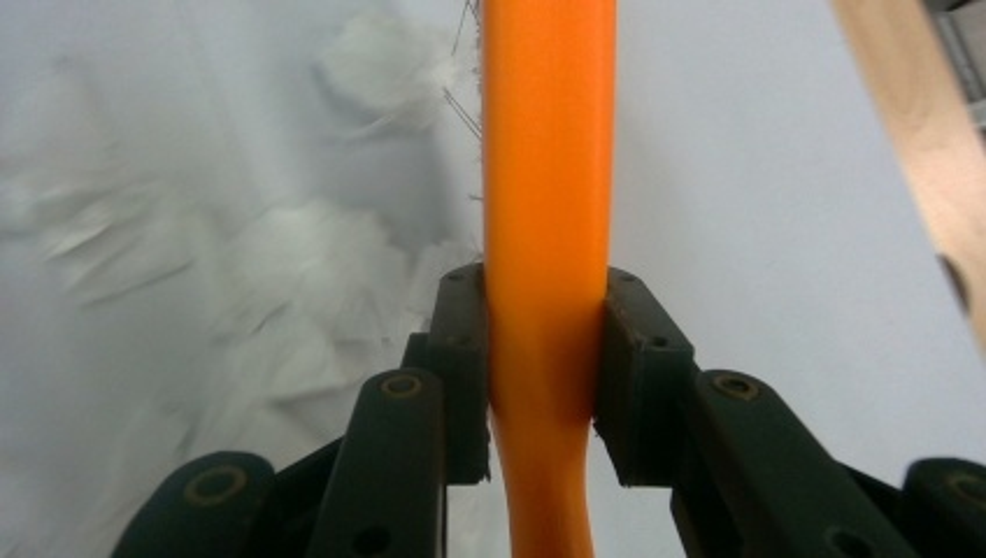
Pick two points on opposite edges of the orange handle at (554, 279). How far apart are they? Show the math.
True span ~ 2.1 cm
Edge pixels: (487, 279), (605, 279)
Apparent span = 605 - 487 = 118 px
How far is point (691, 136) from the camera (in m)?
0.230
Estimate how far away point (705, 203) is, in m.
0.228
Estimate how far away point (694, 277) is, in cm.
22.1
